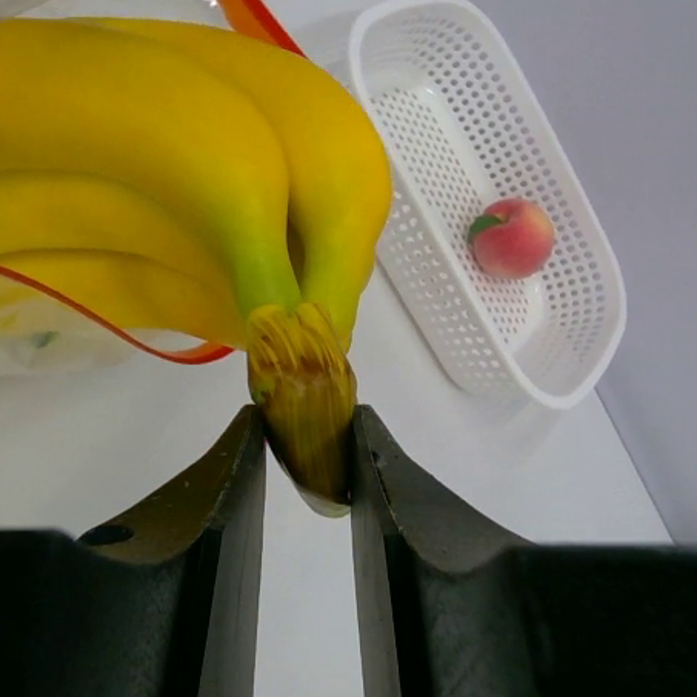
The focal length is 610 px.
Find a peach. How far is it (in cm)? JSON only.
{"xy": [511, 239], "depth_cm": 54.8}
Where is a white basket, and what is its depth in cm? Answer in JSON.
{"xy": [433, 73], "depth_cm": 59.8}
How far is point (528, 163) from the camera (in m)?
0.602
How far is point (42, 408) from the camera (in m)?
0.326
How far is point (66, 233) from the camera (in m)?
0.165
